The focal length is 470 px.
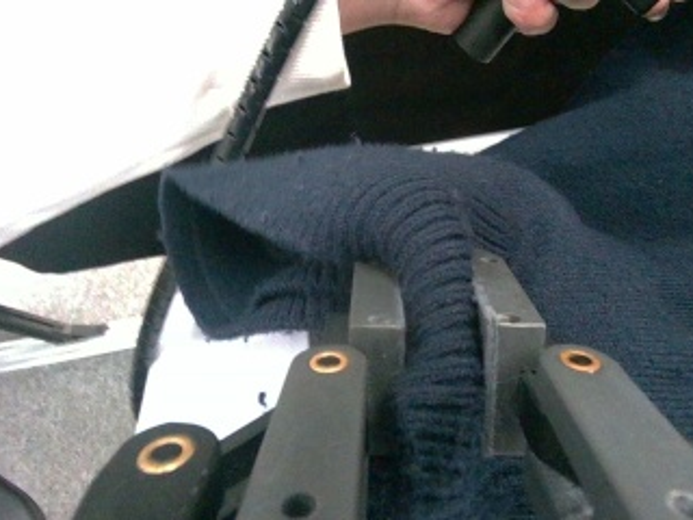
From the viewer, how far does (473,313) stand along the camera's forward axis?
0.08 m

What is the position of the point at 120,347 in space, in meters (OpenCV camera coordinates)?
(-0.526, 0.205, 1.140)

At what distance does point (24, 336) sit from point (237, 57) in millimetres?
1135

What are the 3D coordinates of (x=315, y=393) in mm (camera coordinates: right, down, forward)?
(-4, 17, 62)

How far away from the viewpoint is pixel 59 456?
100.1 centimetres

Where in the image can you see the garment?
[683,217]

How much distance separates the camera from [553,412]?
0.06 meters

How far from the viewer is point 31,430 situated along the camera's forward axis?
1.04m

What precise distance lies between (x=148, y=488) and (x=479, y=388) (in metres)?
0.05

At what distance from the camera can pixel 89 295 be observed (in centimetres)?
125.7

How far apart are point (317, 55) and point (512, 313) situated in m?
0.17

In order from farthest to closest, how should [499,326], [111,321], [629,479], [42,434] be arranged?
[111,321]
[42,434]
[499,326]
[629,479]

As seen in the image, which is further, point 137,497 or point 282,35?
point 282,35

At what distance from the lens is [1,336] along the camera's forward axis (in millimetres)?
1156

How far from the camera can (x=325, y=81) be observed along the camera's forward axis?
21.8 cm

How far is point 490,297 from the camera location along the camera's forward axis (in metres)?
0.08

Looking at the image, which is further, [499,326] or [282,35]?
[282,35]

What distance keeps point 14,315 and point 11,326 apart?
2.4cm
